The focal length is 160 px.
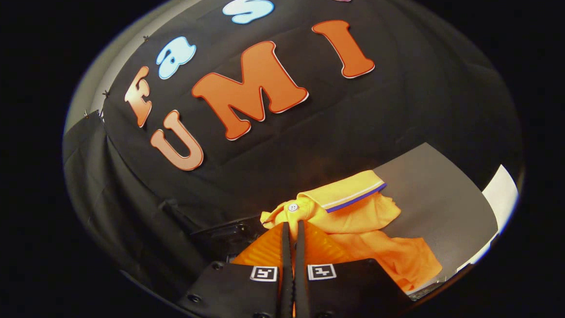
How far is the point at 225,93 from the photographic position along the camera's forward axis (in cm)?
54.6

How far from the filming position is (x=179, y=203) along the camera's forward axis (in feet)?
2.814

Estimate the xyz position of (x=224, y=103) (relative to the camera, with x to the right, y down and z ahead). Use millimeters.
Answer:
(-240, -258, 569)

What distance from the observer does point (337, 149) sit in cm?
67.5

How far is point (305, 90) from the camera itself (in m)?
0.534

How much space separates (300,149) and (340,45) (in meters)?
0.546

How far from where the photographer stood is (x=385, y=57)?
40.5cm

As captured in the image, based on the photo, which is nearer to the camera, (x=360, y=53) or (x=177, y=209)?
(x=360, y=53)

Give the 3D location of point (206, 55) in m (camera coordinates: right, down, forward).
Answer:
(-0.333, -0.491, 0.444)

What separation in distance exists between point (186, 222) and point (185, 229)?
63 mm

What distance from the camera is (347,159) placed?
0.701 m

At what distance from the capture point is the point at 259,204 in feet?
2.952

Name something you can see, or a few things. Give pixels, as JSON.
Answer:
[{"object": "small white button", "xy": [293, 207]}, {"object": "orange shirt", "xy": [361, 216]}]

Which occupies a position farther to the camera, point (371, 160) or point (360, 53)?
point (371, 160)

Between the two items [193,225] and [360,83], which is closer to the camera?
[360,83]

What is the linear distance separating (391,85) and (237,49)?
671mm

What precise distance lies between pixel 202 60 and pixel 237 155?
536mm

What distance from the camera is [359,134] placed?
62.6 cm
